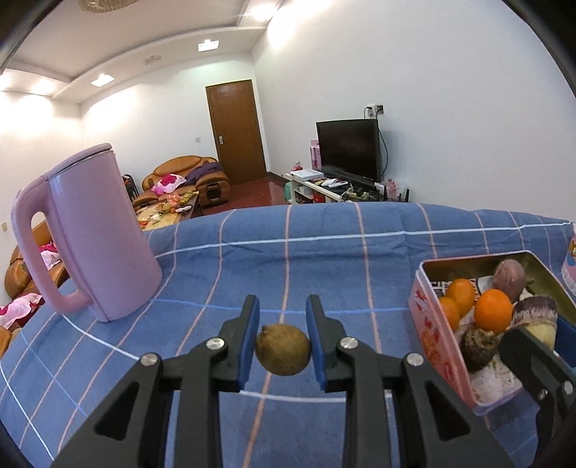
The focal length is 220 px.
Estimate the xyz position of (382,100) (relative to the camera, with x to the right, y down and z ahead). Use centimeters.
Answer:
(70.7, -102.3, 118.3)

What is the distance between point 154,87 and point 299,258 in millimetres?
4527

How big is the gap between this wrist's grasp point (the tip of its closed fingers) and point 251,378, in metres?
0.080

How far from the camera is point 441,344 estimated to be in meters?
0.115

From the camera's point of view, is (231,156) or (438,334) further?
(231,156)

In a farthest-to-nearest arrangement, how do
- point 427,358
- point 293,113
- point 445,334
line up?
point 293,113, point 427,358, point 445,334

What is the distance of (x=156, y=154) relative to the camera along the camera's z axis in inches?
130.85

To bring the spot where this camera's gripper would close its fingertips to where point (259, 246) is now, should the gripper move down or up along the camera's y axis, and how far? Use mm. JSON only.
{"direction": "up", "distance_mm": 34}

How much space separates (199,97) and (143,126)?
46.38 inches

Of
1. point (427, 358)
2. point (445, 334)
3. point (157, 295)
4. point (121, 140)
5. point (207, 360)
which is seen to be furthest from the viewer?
point (121, 140)

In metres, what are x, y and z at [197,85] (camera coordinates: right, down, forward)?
(-1.571, -2.982, 3.066)

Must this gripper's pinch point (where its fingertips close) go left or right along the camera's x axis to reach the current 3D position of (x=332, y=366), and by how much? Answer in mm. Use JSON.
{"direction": "right", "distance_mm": 18}

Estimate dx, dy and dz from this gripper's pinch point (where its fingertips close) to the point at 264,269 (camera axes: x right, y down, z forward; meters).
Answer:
(-0.020, -0.007, 0.130)

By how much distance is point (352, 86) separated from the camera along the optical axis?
1382mm

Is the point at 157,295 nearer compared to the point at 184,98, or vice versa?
the point at 157,295

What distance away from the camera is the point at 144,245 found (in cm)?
26.9

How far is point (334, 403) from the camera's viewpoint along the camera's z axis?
0.126m

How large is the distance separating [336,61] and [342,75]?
0.179 metres

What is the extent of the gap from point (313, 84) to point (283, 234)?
2.365m

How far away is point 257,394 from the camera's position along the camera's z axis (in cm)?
14.1

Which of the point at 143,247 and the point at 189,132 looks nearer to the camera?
the point at 143,247

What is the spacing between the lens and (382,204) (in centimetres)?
26.0

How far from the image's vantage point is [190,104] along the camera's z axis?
3.197 metres

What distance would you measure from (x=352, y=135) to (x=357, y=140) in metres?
0.063

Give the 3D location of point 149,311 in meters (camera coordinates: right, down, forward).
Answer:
(-0.167, 0.083, 0.235)

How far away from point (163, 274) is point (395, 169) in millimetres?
1536

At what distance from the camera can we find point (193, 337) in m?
0.195
